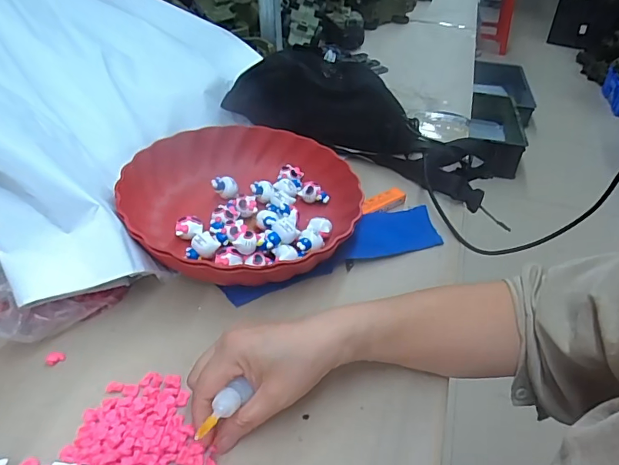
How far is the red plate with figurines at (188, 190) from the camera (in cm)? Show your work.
Edges: (113, 195), (364, 195)
Physical size ≈ 27.3 cm
Size in pixels = 364 − 113 = 251 px
Focal length ≈ 450 px
Distance from the camera = focal length × physical size / size in pixels = 450 × 27.3 / 251 = 48.9 cm
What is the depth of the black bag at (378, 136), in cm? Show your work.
Edges: (244, 70), (497, 171)
Physical size ≈ 37.5 cm
Size in pixels = √((497 − 244)² + (171 − 70)²) = 272 px
Distance from the camera = focal length × physical size / size in pixels = 450 × 37.5 / 272 = 62.0 cm
